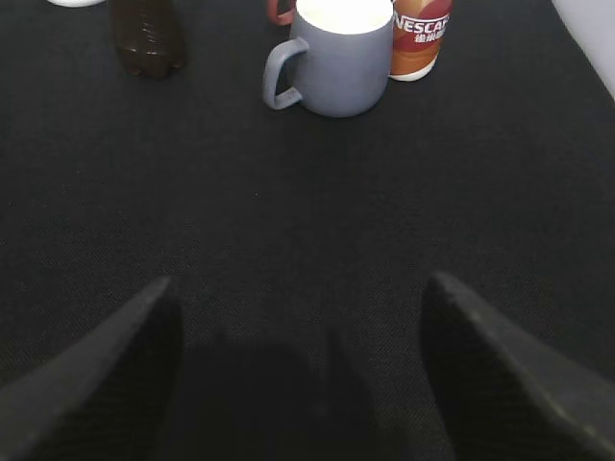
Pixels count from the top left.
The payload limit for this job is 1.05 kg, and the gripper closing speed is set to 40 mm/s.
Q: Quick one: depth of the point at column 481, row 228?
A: 33.6 cm from the camera.
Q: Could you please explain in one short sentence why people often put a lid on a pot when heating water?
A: A lid keeps the heat in, so the water boils sooner.
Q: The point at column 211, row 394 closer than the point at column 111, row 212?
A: yep
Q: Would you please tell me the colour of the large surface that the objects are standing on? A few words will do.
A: It is black.
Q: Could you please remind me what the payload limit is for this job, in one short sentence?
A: The payload limit for this job is 1.05 kg.
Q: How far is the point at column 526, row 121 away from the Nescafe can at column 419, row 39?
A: 11.4 cm or so.
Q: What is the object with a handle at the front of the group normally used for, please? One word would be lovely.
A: Drinking
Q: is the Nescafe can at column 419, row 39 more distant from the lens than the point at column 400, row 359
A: yep
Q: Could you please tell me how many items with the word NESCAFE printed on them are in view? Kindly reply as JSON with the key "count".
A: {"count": 1}
